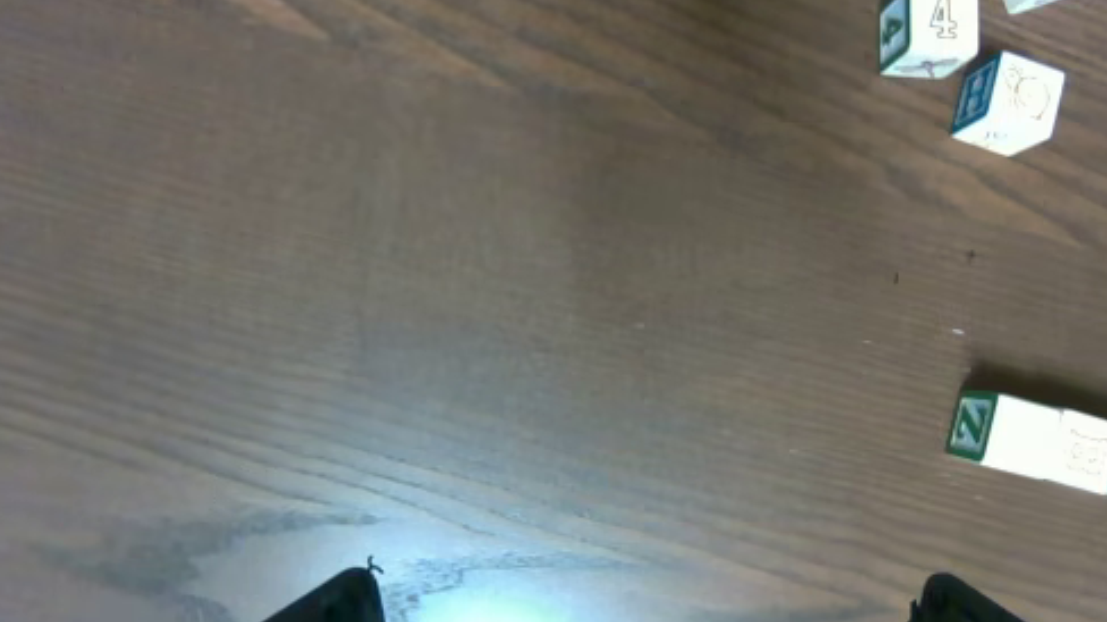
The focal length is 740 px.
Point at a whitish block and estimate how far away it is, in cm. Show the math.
Pixel: (928, 17)
Edges: (881, 29), (978, 29)
Apparent span = 978 - 881 = 97 px
True span ≈ 3.9 cm
Distance from the camera = focal length · true span / apparent span = 740 · 3.9 / 97 = 29.8 cm
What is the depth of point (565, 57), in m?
0.308
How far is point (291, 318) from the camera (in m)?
0.292
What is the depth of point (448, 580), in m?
0.301
